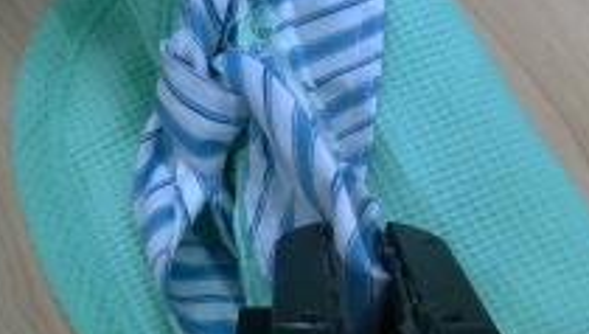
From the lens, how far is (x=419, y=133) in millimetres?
151

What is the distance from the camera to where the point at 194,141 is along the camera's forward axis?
4.11 inches

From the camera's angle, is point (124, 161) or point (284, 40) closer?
point (284, 40)

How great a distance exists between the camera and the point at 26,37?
0.580 feet

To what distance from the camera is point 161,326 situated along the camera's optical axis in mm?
141

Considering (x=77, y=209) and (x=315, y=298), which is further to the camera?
(x=77, y=209)

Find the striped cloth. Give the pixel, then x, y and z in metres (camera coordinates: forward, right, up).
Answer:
(256, 82), at (0.098, -0.006, 0.013)

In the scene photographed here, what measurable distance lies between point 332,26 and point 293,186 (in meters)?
0.051

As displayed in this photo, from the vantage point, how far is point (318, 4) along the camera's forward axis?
13.8cm

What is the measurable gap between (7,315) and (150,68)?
73mm

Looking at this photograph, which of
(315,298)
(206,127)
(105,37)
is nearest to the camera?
(315,298)

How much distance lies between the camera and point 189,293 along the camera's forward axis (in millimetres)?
114

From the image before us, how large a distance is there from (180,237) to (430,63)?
0.274 feet

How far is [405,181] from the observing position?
144 millimetres

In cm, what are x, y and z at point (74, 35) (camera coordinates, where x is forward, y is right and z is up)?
(17.5, -6.1, 3.6)

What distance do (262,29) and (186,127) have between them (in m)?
0.024

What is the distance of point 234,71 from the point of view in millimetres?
101

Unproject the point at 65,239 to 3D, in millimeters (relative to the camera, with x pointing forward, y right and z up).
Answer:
(151, -57, -18)
